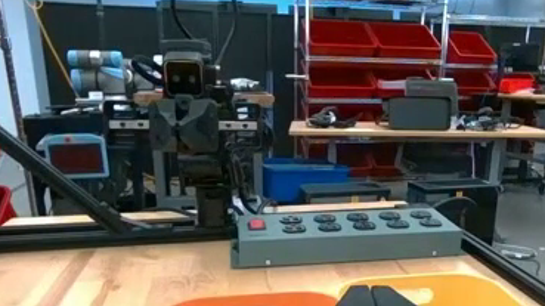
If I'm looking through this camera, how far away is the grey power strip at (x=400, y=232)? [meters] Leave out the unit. 0.663
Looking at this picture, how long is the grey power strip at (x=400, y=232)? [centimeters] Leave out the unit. 31.5
